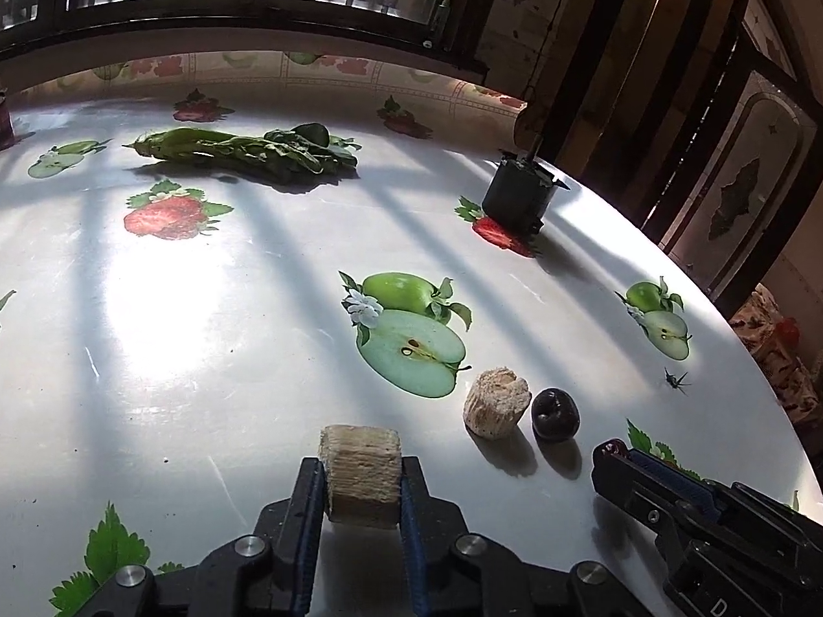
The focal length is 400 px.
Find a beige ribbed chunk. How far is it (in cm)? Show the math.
Pixel: (360, 458)
Endpoints: (325, 474), (399, 478)
Size in pixels = √((399 - 325)² + (478 - 474)²) = 74 px
Physical size ≈ 2.1 cm
Depth = focal length · physical size / size in pixels = 400 · 2.1 / 74 = 11.4 cm
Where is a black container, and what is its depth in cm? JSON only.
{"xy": [522, 189], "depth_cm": 30.1}
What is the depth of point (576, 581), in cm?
6.3
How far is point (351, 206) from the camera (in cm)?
28.1
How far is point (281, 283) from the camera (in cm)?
20.6
